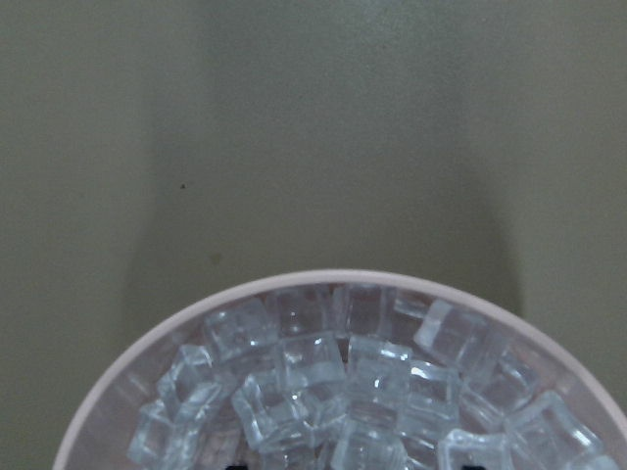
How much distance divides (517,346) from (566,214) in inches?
3.84

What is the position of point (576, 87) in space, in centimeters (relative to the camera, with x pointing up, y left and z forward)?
(6.9, -12.3, 21.3)

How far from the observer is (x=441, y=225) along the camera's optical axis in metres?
0.225

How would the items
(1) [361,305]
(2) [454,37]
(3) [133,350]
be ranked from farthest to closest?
1. (2) [454,37]
2. (1) [361,305]
3. (3) [133,350]

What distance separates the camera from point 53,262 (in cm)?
24.0

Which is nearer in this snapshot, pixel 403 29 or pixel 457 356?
pixel 457 356

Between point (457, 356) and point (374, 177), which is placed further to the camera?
point (374, 177)

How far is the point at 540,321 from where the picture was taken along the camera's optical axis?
0.228 meters

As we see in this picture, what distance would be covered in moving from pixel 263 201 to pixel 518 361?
0.135m

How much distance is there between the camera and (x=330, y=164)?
0.736ft

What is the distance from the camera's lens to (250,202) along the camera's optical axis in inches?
9.02

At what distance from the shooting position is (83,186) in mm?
234

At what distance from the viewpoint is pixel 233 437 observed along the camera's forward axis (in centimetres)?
20.1

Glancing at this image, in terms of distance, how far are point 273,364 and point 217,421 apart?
0.130ft

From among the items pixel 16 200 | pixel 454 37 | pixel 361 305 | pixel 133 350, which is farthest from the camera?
pixel 16 200

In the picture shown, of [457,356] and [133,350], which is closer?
[133,350]

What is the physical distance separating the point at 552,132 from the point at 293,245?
136mm

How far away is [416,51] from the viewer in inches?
8.46

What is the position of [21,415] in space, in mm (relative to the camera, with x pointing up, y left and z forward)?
(-102, 165, 253)

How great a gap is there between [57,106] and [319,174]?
0.452 ft

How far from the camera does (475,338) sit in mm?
165

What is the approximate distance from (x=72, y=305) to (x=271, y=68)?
0.534 ft

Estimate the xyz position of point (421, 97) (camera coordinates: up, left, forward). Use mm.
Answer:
(65, -51, 217)
